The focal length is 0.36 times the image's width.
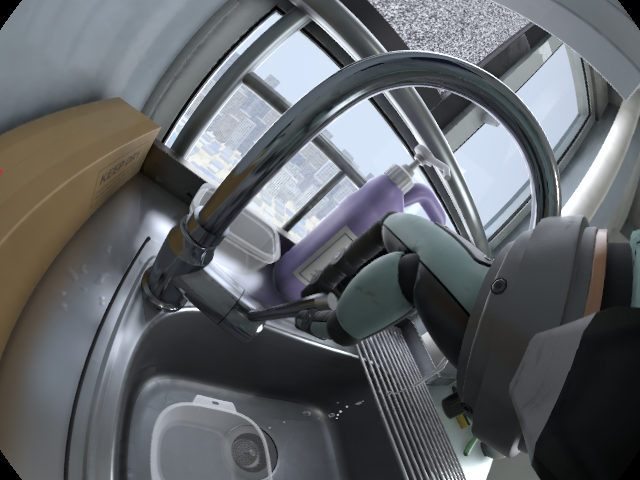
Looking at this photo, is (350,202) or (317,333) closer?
(317,333)

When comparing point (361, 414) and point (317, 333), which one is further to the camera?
point (361, 414)

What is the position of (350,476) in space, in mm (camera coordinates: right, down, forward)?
(65, 507, 304)

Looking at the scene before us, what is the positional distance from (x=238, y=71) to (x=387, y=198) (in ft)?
0.981

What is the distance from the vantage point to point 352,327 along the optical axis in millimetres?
85

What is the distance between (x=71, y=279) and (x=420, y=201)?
0.405 metres

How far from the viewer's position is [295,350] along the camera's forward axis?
1.021ft

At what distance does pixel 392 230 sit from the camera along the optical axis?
0.098 meters

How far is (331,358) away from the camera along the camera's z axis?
34.9 centimetres

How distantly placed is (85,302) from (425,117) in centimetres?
51.4

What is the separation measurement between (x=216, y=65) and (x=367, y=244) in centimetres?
41.3

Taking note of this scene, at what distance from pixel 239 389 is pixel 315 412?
0.664ft

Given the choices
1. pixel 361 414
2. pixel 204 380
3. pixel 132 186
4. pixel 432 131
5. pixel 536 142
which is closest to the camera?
pixel 536 142

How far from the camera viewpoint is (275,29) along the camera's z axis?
24.7cm

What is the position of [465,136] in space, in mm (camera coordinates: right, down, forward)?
(359, -255, 450)

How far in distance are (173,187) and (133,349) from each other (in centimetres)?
23.2

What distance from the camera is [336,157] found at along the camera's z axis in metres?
0.401

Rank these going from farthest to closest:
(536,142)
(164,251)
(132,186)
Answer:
(132,186) > (164,251) > (536,142)

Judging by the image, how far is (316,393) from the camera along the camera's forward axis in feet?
1.385

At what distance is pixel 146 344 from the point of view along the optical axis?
162 mm

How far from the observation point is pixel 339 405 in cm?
42.9

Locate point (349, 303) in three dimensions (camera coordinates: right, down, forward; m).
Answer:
(0.011, 0.024, 0.085)

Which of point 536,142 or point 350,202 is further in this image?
point 350,202
